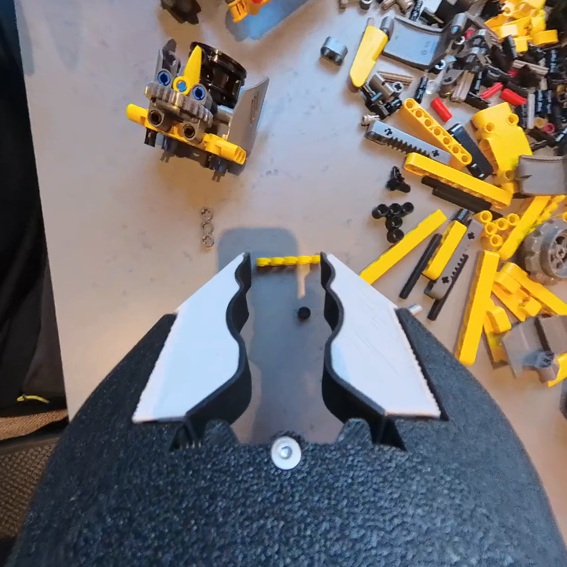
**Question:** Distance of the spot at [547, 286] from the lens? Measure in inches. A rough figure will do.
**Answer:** approximately 7 inches

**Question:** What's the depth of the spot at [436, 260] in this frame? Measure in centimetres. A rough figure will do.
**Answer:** approximately 16 centimetres

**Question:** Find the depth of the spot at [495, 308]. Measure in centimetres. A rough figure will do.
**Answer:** approximately 16 centimetres

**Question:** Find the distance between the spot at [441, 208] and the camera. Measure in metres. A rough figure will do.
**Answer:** approximately 0.17 metres

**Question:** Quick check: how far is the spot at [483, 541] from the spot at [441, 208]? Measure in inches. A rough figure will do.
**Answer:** approximately 7 inches

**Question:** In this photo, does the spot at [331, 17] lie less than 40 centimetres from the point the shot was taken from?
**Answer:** yep

